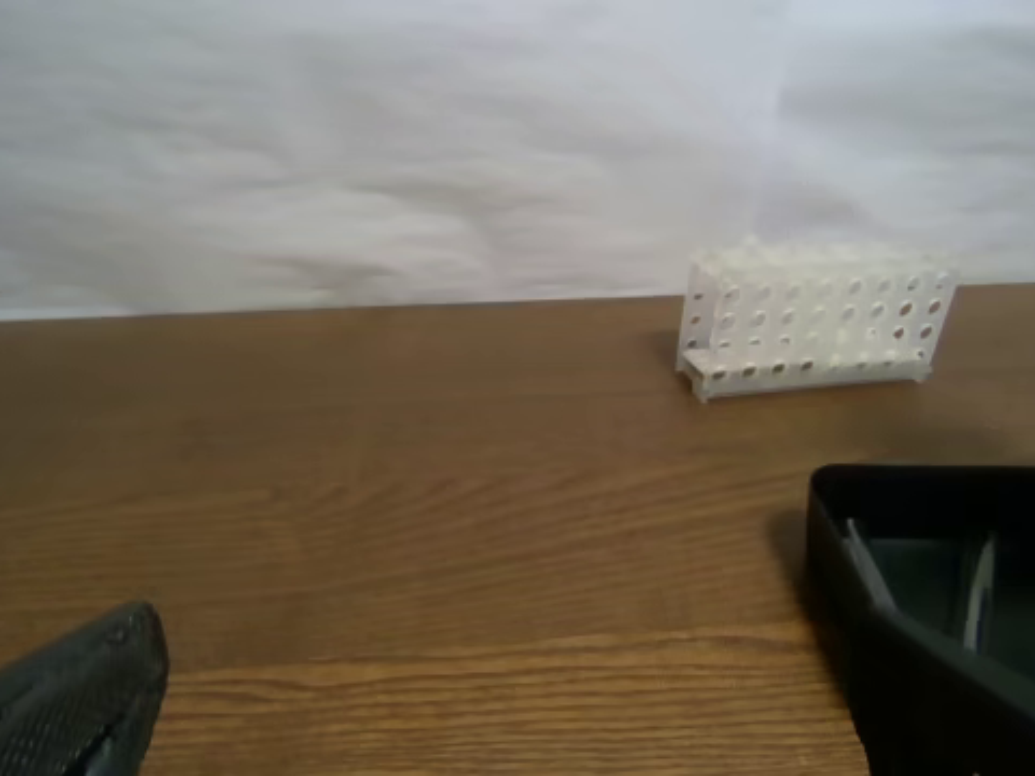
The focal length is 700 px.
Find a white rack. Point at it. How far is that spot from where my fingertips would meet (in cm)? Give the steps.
Where the fingertips would meet: at (501, 648), depth ≈ 9.6 cm
White rack: at (809, 315), depth ≈ 46.9 cm
Ahead = object depth - fingertip depth = 46.9 - 9.6 = 37.3 cm
Right of the fingertips ≈ 20.8 cm
Down from the fingertips ≈ -8.6 cm
Total distance = √(ahead² + right² + down²) = √(37.3² + 20.8² + (-8.6)²) = 43.6 cm
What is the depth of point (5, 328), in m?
0.596
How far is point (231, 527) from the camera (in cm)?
37.5
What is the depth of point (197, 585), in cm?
33.8
